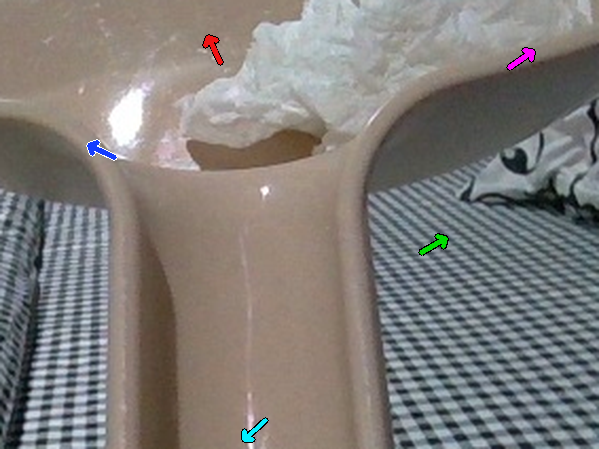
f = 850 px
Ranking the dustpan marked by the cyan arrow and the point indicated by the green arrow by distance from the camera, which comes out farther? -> The point indicated by the green arrow
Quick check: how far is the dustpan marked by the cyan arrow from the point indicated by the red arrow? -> 4.3 inches
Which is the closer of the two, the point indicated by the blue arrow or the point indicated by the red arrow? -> The point indicated by the blue arrow
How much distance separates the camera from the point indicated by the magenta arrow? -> 3.9 inches
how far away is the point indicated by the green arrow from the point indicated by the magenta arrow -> 42.2 inches
